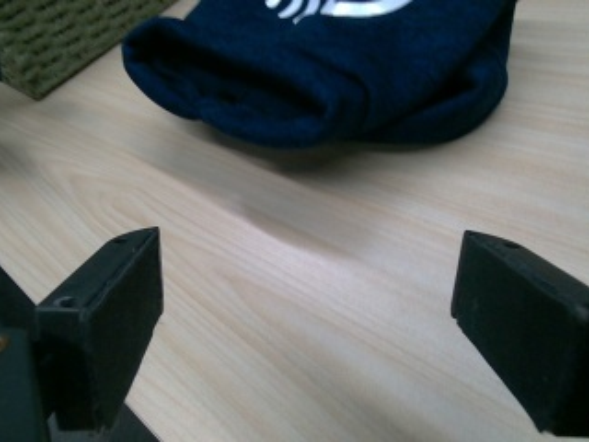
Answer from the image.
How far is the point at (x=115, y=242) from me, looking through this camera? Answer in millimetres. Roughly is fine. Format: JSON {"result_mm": 85}
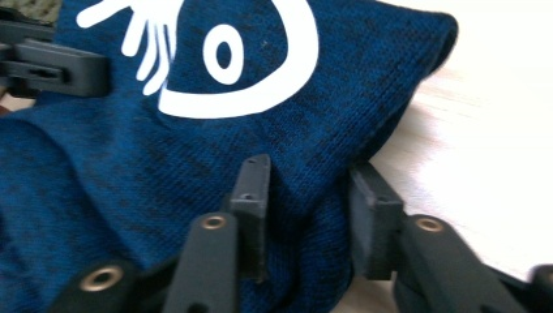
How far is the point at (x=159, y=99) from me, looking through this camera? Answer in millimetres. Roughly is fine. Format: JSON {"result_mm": 144}
